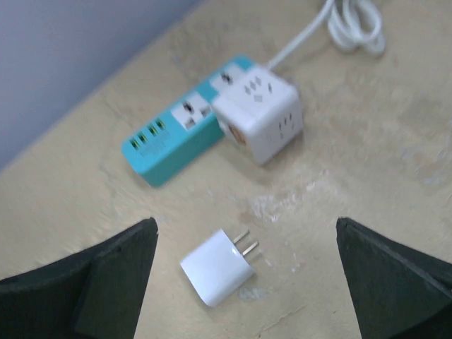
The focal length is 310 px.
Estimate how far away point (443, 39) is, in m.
0.311
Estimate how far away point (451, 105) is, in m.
0.274
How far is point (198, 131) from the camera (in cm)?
28.9
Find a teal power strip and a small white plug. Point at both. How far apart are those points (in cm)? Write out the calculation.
Teal power strip: pixel (179, 134), depth ~ 28.9 cm
Small white plug: pixel (217, 268), depth ~ 22.7 cm
Offset across the image ~ 11.5 cm
Depth offset = 28.9 - 22.7 = 6.2 cm
Distance = sqrt(offset across the image**2 + depth offset**2) = sqrt(11.5**2 + 6.2**2) = 13.1 cm
